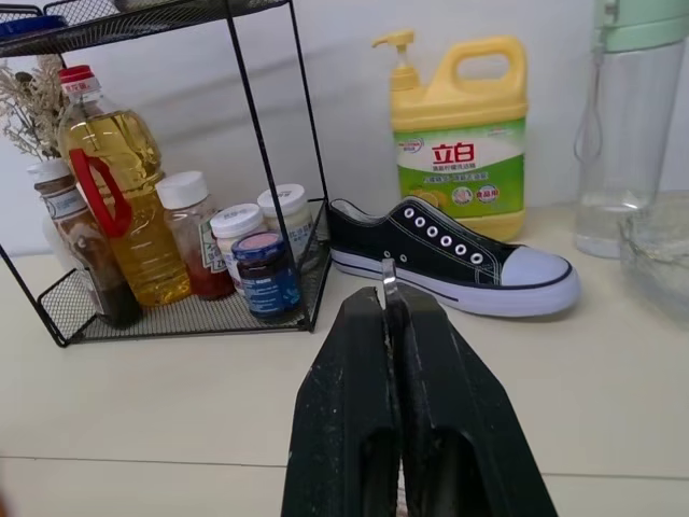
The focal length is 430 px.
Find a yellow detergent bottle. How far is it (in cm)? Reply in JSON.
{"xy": [461, 134], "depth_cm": 45.5}
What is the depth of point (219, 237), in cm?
46.5
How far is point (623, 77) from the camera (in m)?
0.374
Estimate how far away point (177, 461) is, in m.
0.320
